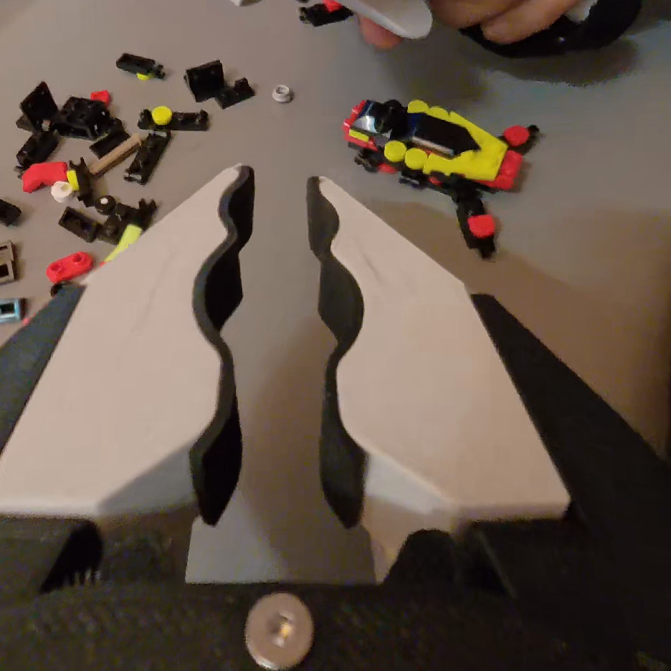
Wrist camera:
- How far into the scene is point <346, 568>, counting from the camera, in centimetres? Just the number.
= 16.8
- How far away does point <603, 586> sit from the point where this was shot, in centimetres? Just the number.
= 6.5
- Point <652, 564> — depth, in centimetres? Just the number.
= 6.7
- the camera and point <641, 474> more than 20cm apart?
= No
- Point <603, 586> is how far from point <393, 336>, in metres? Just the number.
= 0.039
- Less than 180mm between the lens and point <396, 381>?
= Yes
